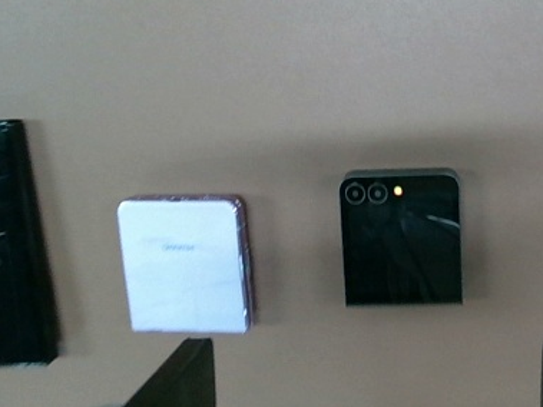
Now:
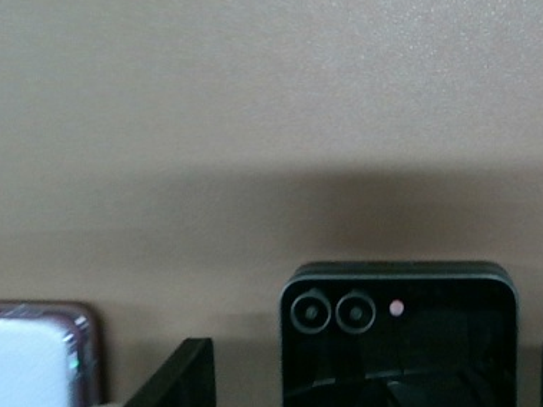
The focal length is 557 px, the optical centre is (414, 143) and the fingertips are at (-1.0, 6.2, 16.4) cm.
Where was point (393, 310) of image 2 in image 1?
[396, 191]
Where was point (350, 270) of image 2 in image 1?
[373, 172]
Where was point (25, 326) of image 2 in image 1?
[213, 203]
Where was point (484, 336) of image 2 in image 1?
[443, 205]
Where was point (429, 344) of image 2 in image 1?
[414, 209]
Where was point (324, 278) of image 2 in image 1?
[360, 177]
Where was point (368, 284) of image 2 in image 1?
[383, 179]
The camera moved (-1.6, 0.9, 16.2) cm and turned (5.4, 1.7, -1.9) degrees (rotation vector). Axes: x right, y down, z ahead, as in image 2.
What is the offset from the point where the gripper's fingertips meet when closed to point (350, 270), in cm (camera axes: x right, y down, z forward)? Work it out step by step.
In image 1: (373, 172)
Lens distortion: small
With the camera's turn undone = (373, 172) rotated by (-5.4, -1.7, 1.9) degrees = (354, 224)
Disparity in y = 224 − 270 = -46 px
Pixels from centre = 224 − 143 = 81 px
Depth = (focal length × move down − pixels from centre × move ahead) ÷ disparity = (557 × 0.9 − 81 × 16.2) ÷ (-46) = (501.3 − 1312.2) ÷ (-46) = -810.9 ÷ (-46) = 17.6 cm
Right of the camera = (x − centre x) × depth ÷ focal length = (350 − 414) × 17.6 ÷ 557 = -2.0 cm
Down from the camera = (y − centre y) × depth ÷ focal length = (270 − 143) × 17.6 ÷ 557 = 4.0 cm
From the fingertips = (right, down, depth) − fingertips = (-2.0, 4.0, 17.6) − (-1.0, 6.2, 16.4) = (-1.0, -2.2, 1.2) cm
If I closed now, would that point be between the fingertips? no
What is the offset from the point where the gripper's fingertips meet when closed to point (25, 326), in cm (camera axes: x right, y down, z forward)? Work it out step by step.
In image 1: (213, 203)
Lens distortion: small
With the camera's turn undone = (213, 203) rotated by (-5.4, -1.7, 1.9) degrees = (188, 251)
Disparity in x = 188 − 25 = 163 px
Pixels from centre = 188 − 414 = -226 px
Depth = (focal length × move right − pixels from centre × move ahead) ÷ disparity = (557 × (-1.6) − (-226) × 16.2) ÷ 163 = (-891.2 − (-3661.2)) ÷ 163 = 2770 ÷ 163 = 17.0 cm
Right of the camera = (x − centre x) × depth ÷ focal length = (25 − 414) × 17.0 ÷ 557 = -11.9 cm
Down from the camera = (y − centre y) × depth ÷ focal length = (326 − 143) × 17.0 ÷ 557 = 5.6 cm
From the fingertips = (right, down, depth) − fingertips = (-11.9, 5.6, 17.0) − (-1.0, 6.2, 16.4) = (-10.9, -0.6, 0.6) cm
If I closed now, would that point be between the fingertips? no
